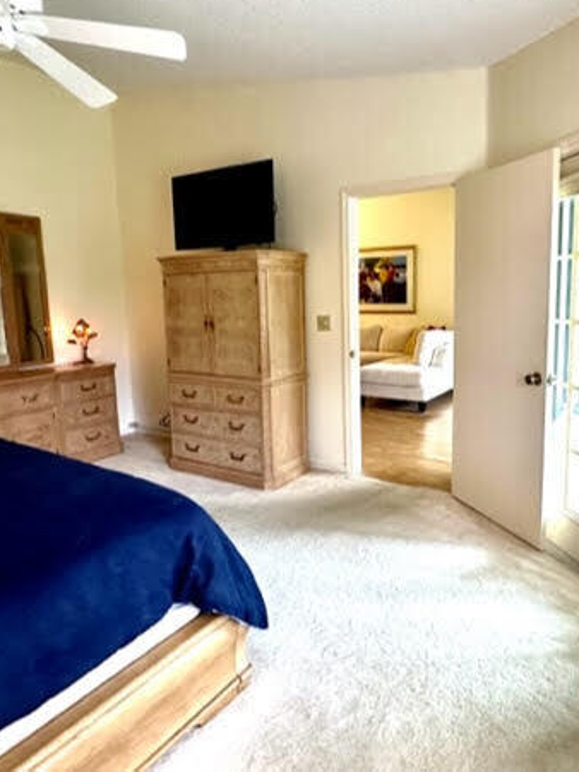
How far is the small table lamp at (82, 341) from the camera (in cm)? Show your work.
Edge pixels: (86, 319), (79, 361)
Physical size ≈ 35.7 cm
Apparent size = √((86 - 79)² + (361 - 319)²) = 43 px
Focal length ≈ 510 px
Depth = focal length · physical size / apparent size = 510 · 35.7 / 43 = 423.4 cm
